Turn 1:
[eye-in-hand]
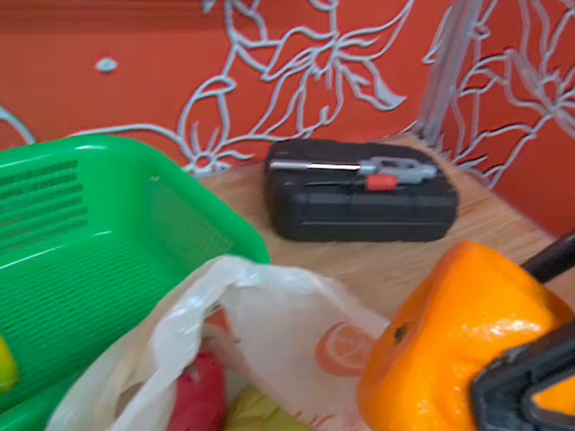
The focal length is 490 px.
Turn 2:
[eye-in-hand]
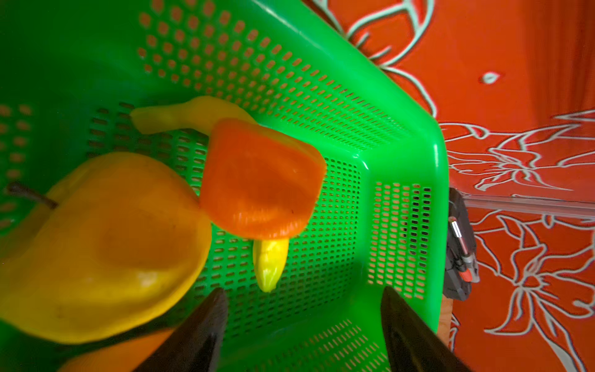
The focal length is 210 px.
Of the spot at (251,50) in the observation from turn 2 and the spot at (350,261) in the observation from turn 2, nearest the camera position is the spot at (251,50) in the observation from turn 2.
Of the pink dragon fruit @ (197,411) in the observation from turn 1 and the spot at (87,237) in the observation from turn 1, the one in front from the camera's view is the pink dragon fruit @ (197,411) in the observation from turn 1.
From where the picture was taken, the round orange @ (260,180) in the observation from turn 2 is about 10.9 cm away.
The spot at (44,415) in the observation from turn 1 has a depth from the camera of 30.4 cm.
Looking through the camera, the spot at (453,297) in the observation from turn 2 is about 46.3 cm away.
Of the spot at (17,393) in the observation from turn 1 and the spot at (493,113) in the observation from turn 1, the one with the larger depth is the spot at (493,113) in the observation from turn 1.
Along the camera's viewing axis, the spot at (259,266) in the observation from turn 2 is 17.0 cm out.
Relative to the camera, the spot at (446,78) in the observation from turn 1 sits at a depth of 91.2 cm.
